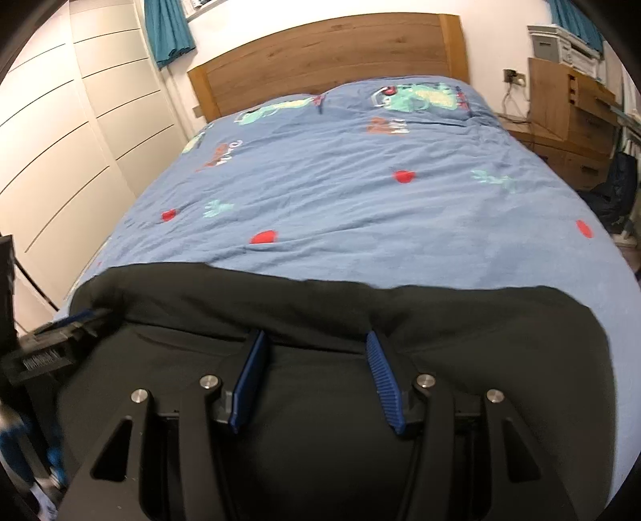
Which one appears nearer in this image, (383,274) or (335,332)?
(335,332)

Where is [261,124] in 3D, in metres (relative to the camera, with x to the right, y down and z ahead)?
(-0.197, -0.520, 0.755)

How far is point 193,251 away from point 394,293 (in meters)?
0.350

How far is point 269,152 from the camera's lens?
0.627 metres

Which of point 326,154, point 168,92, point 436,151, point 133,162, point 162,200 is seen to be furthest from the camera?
point 168,92

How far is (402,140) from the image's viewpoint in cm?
50.8

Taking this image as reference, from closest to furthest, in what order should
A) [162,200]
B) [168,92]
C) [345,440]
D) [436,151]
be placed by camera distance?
[345,440]
[436,151]
[162,200]
[168,92]

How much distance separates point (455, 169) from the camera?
0.381 metres

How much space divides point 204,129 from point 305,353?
1290 millimetres

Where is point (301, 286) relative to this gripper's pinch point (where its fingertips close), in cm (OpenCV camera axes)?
(-0.9, -2.7, 0.5)

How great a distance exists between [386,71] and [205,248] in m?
1.212

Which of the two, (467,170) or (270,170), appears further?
(270,170)

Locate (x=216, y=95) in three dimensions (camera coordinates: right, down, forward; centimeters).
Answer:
(-60.7, -105.8, 112.8)

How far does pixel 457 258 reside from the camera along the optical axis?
24.5 cm

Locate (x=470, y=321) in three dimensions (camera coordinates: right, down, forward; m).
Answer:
(0.090, 0.030, 0.123)

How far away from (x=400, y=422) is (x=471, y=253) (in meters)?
0.247

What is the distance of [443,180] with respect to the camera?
1.174 ft

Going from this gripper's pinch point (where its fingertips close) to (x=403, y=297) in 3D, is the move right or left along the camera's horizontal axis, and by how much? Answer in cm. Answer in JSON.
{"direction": "right", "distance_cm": 4.7}

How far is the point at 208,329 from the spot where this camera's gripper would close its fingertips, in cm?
6.5

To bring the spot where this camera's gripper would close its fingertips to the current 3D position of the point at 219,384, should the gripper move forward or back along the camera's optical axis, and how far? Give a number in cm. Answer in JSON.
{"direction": "back", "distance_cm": 5.7}

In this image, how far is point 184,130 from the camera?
4.533 ft

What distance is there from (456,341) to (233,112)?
157.9cm

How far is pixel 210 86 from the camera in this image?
1.086m

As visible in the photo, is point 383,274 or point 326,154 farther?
point 326,154

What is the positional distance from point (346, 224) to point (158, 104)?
167.7 centimetres

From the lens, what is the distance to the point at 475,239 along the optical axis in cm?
25.6

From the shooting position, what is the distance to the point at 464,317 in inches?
4.86
